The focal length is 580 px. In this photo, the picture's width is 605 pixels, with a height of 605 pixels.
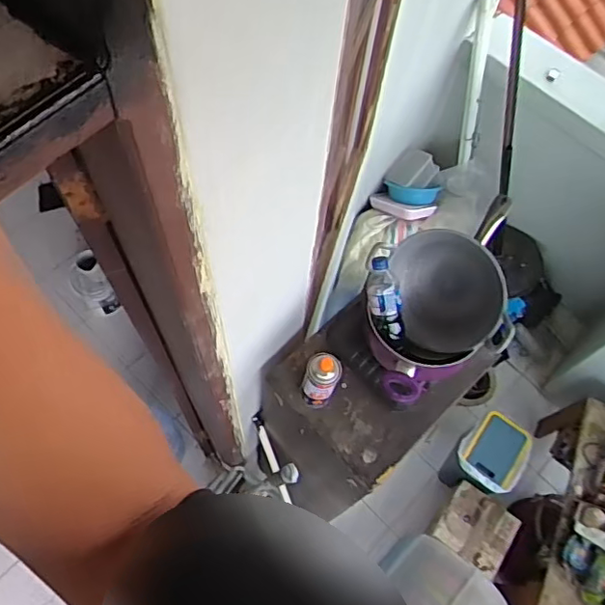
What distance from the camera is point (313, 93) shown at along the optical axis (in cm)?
77.7

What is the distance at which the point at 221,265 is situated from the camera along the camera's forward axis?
1234 millimetres

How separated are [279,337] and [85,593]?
39.54 inches

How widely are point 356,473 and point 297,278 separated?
46.1 cm

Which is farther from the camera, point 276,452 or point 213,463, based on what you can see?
point 213,463

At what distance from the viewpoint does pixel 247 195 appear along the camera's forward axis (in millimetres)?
1060

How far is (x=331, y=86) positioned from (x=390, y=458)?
877 mm

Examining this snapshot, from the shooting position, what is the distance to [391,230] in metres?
2.308

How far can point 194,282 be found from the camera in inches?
29.51

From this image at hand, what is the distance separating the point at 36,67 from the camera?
0.401 metres

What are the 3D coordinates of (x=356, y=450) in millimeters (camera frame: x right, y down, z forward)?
(119, 326, 1282)

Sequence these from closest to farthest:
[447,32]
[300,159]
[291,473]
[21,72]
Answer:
[21,72], [300,159], [291,473], [447,32]

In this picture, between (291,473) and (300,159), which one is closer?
(300,159)

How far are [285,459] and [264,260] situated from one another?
0.802 metres

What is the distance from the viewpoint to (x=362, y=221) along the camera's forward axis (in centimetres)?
229.5

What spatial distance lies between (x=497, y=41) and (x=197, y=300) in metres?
1.707

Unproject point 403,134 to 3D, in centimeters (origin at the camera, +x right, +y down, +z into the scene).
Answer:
(38.9, -64.5, 222.7)

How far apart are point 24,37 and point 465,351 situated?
3.525 ft

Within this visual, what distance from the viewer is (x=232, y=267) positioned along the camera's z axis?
121.9 cm

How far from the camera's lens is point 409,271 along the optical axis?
1.217 metres

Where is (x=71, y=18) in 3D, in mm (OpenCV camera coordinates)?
(-158, -194, 396)

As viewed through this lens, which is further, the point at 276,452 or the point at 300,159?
the point at 276,452

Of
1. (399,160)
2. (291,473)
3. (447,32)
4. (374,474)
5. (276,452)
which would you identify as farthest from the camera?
(399,160)
